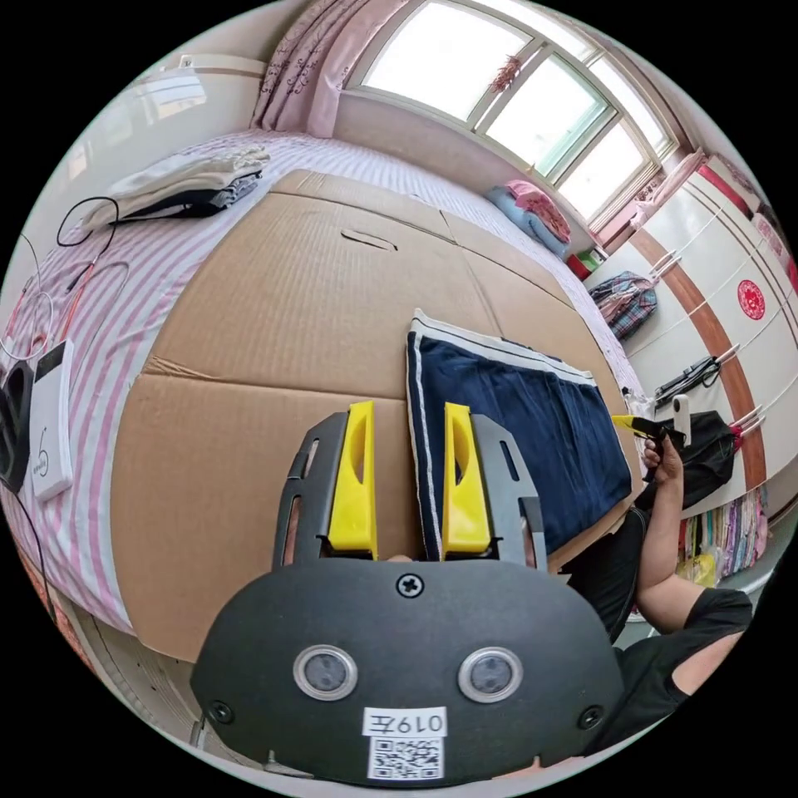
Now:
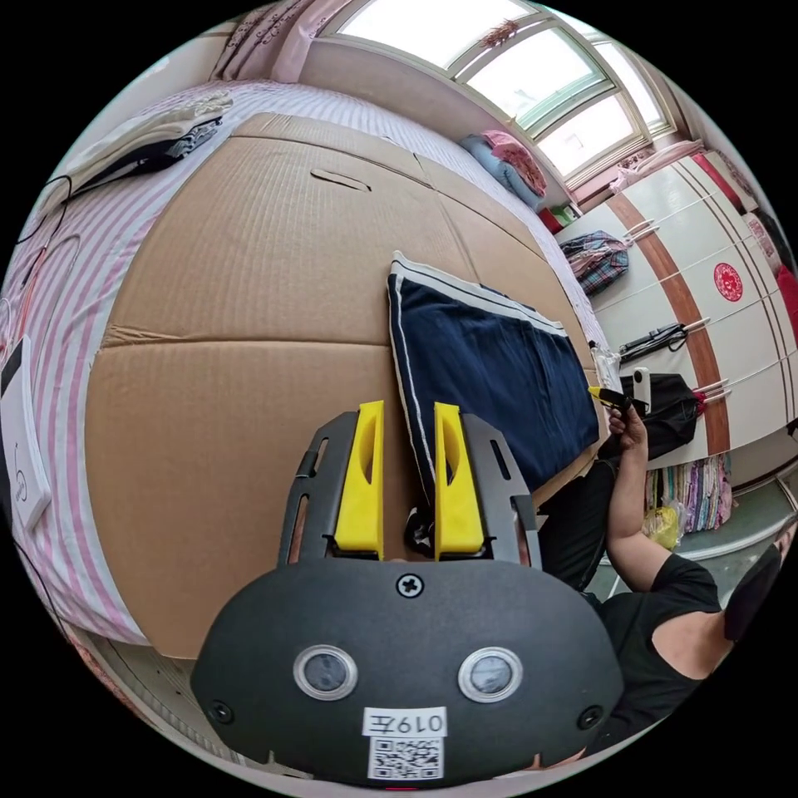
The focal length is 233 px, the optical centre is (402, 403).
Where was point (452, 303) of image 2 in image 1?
[471, 358]
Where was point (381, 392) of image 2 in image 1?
[393, 445]
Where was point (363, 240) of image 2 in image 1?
[387, 298]
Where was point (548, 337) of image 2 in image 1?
[574, 387]
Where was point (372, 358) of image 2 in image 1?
[387, 411]
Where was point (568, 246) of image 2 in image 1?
[597, 291]
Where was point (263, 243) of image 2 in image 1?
[293, 299]
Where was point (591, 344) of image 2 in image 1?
[624, 391]
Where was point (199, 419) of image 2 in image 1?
[220, 450]
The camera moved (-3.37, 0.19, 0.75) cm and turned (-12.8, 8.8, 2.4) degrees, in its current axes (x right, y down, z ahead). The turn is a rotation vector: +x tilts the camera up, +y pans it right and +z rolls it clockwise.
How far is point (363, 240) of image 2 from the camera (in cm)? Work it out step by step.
In image 1: (387, 298)
Lens distortion: too large to triangulate
Depth by eye ≈ 38.3 cm
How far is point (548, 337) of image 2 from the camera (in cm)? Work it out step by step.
In image 1: (574, 387)
Lens distortion: too large to triangulate
Depth by eye ≈ 63.7 cm
